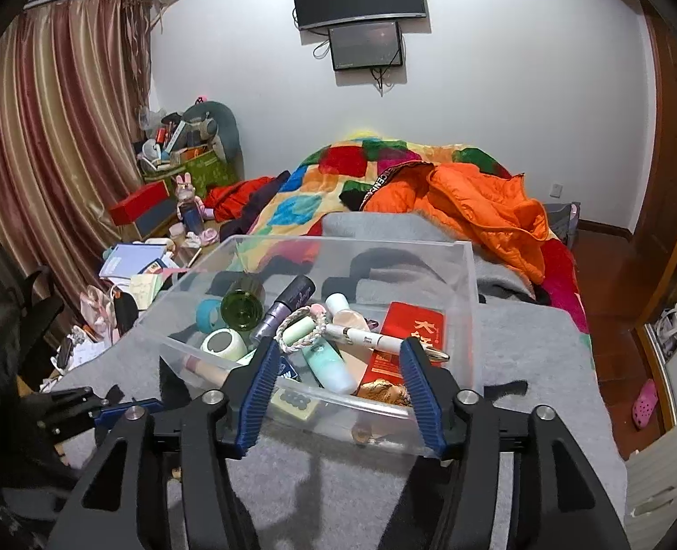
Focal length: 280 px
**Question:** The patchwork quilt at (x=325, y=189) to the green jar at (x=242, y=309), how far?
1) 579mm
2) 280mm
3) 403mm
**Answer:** 1

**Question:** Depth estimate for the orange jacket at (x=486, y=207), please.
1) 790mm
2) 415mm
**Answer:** 2

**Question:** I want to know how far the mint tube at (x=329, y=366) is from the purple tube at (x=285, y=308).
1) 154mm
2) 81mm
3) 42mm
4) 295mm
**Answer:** 2

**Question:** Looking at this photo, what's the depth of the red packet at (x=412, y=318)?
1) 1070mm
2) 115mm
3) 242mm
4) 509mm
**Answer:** 3

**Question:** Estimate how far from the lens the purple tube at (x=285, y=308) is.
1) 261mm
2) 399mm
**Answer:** 1

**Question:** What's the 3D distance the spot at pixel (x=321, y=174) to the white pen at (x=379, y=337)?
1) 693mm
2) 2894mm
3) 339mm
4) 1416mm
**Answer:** 1

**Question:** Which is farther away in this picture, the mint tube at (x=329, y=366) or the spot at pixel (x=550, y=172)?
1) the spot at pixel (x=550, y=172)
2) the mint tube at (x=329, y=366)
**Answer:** 1

